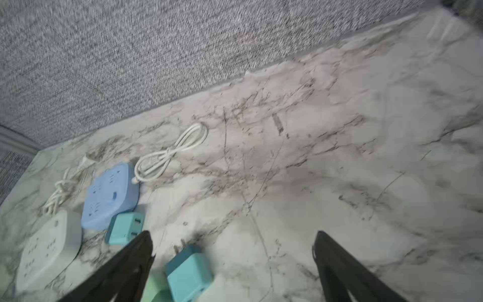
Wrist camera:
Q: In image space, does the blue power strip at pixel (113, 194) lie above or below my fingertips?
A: Above
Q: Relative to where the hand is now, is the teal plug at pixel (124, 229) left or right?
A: Left
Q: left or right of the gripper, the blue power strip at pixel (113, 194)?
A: Left
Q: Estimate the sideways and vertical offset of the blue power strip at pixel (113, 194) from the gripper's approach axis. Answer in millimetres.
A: Left 205 millimetres, down 115 millimetres
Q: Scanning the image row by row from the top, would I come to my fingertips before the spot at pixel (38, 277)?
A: Yes
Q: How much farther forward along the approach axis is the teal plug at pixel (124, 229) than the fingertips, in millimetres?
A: 113 millimetres
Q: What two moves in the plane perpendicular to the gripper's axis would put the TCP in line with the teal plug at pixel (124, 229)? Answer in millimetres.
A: Left 162 millimetres, down 133 millimetres
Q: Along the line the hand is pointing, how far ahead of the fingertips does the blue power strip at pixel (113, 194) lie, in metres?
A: 0.164 metres
